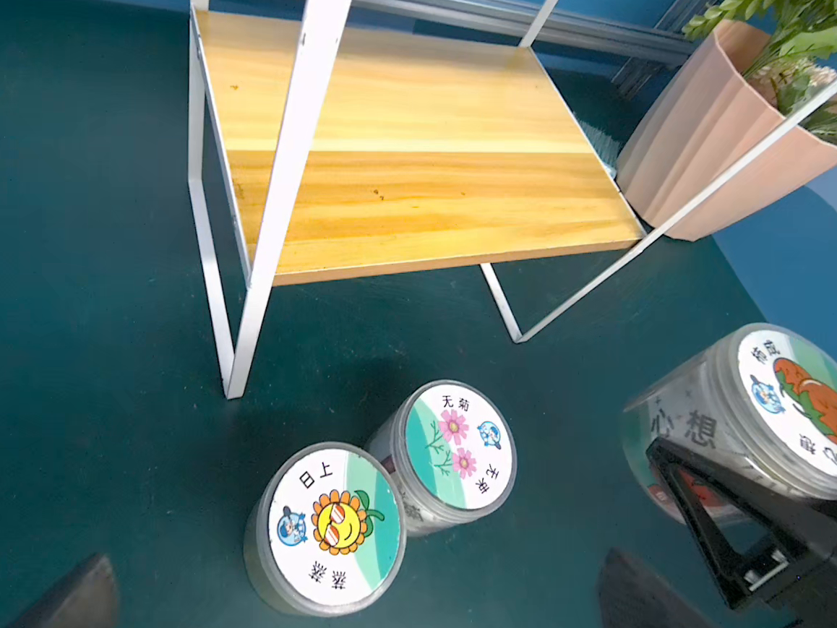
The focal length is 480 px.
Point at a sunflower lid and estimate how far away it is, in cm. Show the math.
Pixel: (334, 512)
Opposite edges: (270, 529), (400, 523)
Size in the image = √((400 - 270)² + (529 - 523)²) = 130 px
Physical size ≈ 7.1 cm
Depth = focal length · physical size / size in the image = 480 · 7.1 / 130 = 26.2 cm
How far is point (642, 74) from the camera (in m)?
0.737
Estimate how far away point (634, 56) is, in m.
0.700
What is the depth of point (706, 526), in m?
0.259
